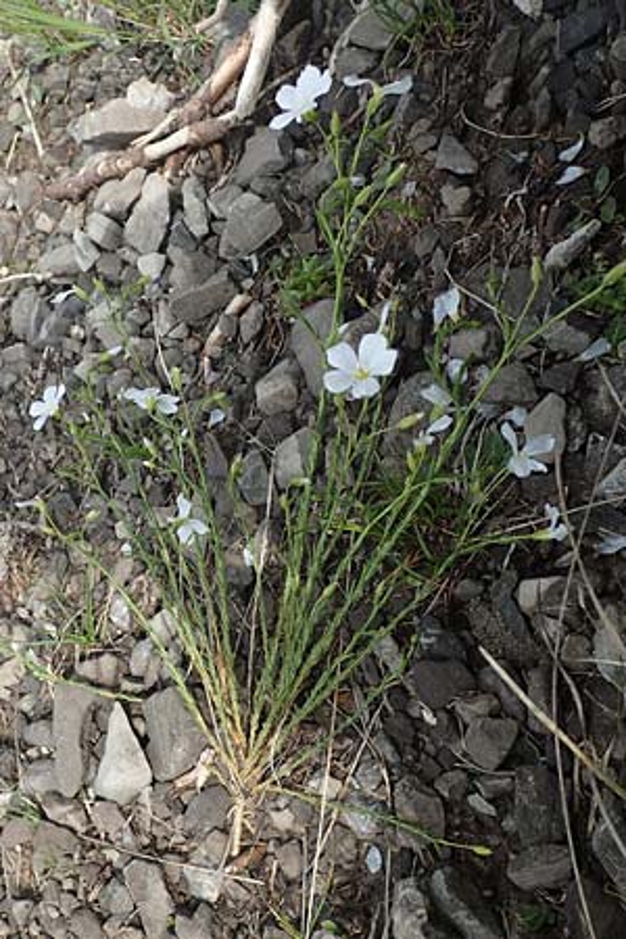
Q: Checking: how far is the gray rock at column 69, row 735 from my camera right now?
A: 130 centimeters
B: 248 centimeters
C: 68 centimeters
A: C
Q: From where this photo was taken, how far away is the point at column 76, row 720?
A: 68 centimeters
B: 37 centimeters
A: A
Q: Need depth of the point at column 351, row 793 from the camera.
A: 63 centimeters
B: 98 centimeters
A: A
